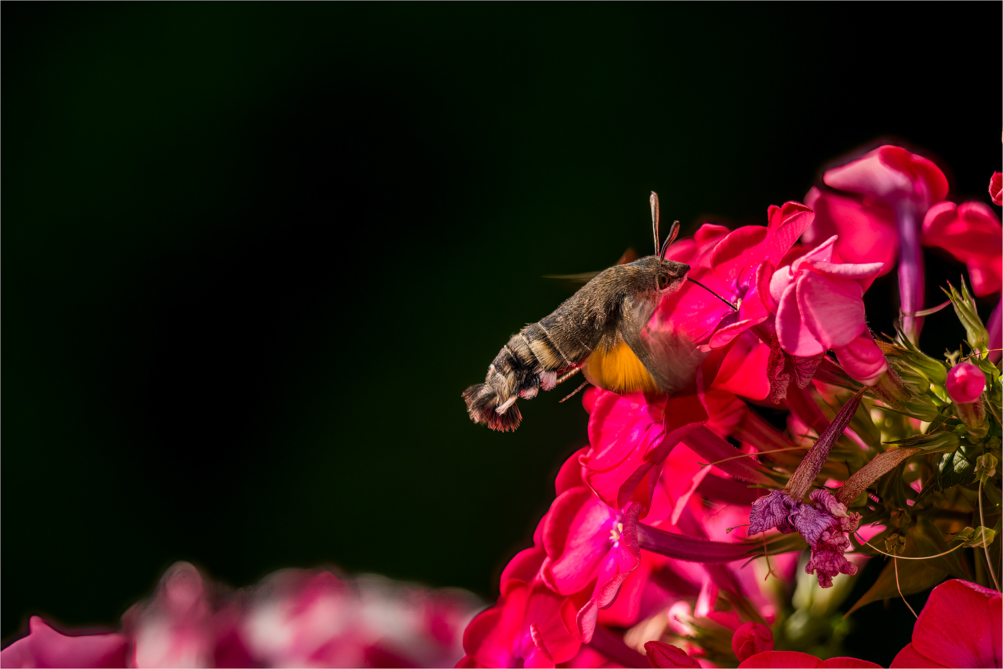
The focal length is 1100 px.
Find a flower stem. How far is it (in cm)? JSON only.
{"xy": [910, 271], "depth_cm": 16.5}
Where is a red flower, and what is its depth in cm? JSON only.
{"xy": [880, 215], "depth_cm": 16.5}
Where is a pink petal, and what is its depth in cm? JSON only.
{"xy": [890, 176], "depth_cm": 16.1}
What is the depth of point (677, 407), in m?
0.136
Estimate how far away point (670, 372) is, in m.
0.137
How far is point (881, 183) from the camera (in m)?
0.162
